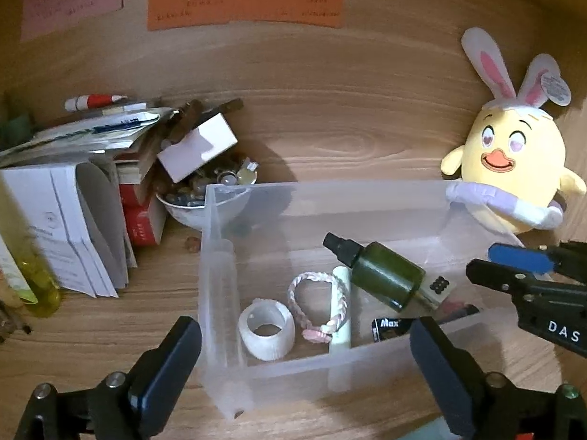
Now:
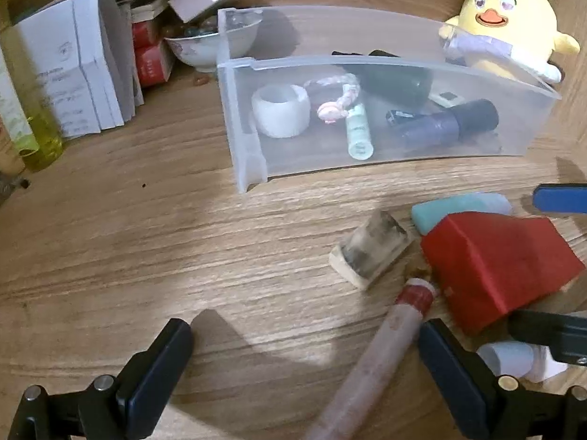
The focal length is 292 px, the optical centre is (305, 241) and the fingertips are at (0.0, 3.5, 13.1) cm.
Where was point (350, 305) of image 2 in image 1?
out of view
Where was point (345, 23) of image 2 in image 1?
[341, 197]
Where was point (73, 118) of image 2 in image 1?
[68, 277]
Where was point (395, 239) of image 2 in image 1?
out of view
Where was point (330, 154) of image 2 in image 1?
[310, 385]
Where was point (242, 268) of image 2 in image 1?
out of view
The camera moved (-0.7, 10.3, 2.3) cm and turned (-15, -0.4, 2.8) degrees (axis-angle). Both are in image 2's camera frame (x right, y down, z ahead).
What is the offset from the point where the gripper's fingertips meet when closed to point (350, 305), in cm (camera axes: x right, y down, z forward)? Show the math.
Match in image 1: out of view, so can't triangulate
Depth ≈ 12.8 cm
Right of the camera = (x − centre x) × depth / focal length = (350 − 305) × 12.8 / 292 = 2.0 cm
Down from the camera = (y − centre y) × depth / focal length = (305 − 241) × 12.8 / 292 = 2.8 cm
From the fingertips = (right, down, depth) − fingertips = (2.0, 2.8, 12.8) − (0.0, 3.5, 13.1) = (2.0, -0.7, -0.3) cm
Would closing now pinch that exact spot? maybe
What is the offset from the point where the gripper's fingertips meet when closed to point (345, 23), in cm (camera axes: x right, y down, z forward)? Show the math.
Match in image 1: (341, 197)
Lens distortion: too large to triangulate
Depth ≈ 22.1 cm
Right of the camera ≈ 3.8 cm
Down from the camera ≈ -20.9 cm
From the fingertips = (right, down, depth) − fingertips = (3.8, -20.9, 22.1) − (0.0, 3.5, 13.1) = (3.8, -24.4, 9.0) cm
Would closing now pinch that exact spot? no
